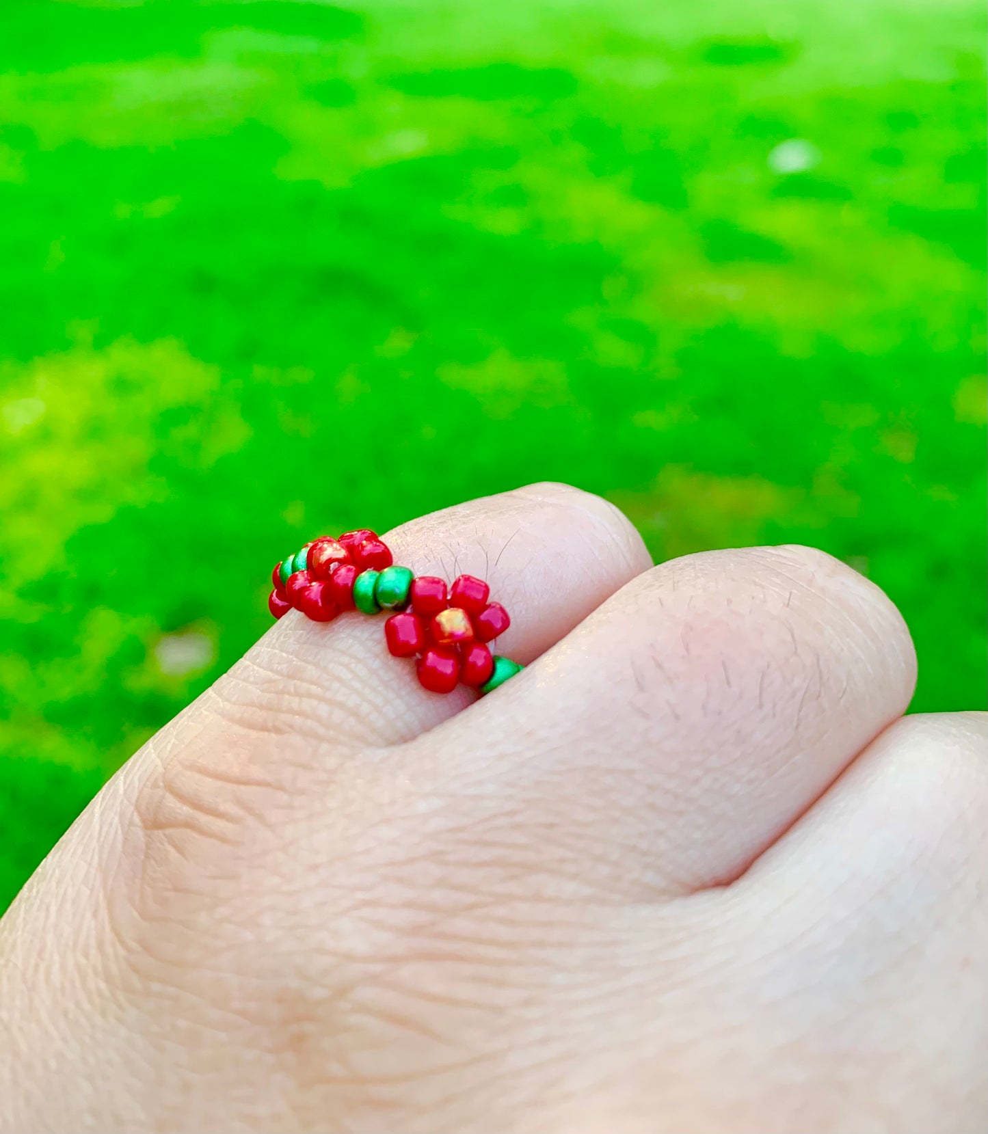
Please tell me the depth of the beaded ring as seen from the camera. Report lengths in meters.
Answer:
0.113 m
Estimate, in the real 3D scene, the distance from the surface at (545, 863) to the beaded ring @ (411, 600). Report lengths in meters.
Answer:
0.023 m
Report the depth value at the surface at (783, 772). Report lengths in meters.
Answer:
0.107 m
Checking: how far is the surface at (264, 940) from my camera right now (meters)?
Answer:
0.099 m
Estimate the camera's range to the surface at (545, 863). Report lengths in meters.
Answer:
0.100 m
